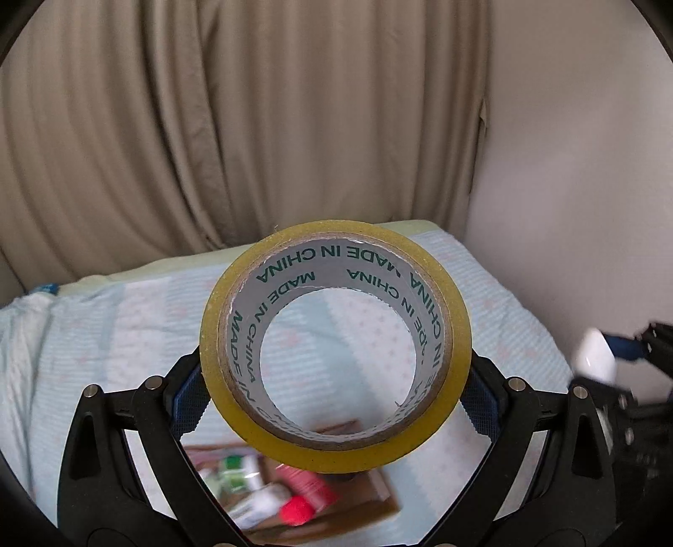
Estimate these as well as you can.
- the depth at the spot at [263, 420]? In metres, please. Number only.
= 0.069
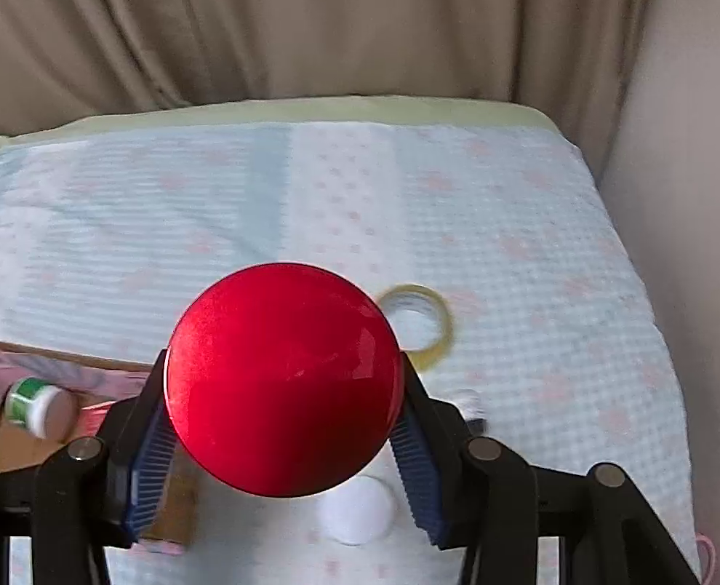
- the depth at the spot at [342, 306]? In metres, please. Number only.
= 0.092
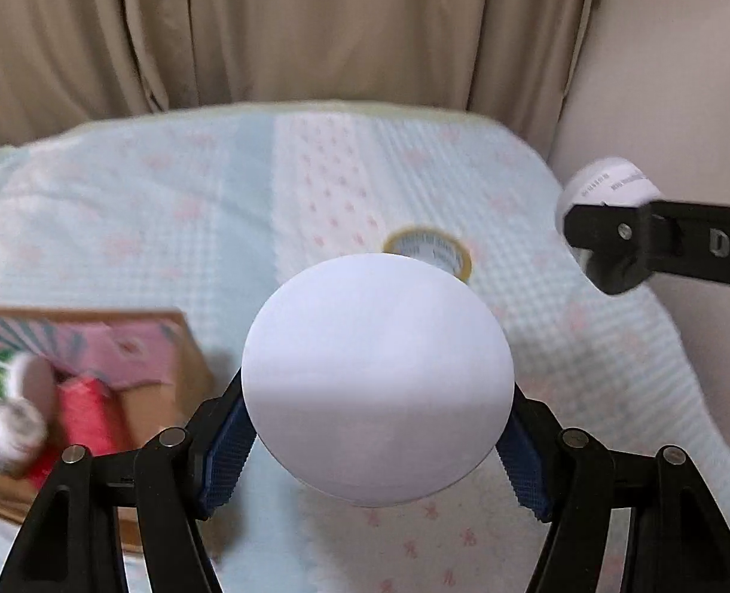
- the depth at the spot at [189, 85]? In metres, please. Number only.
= 0.662
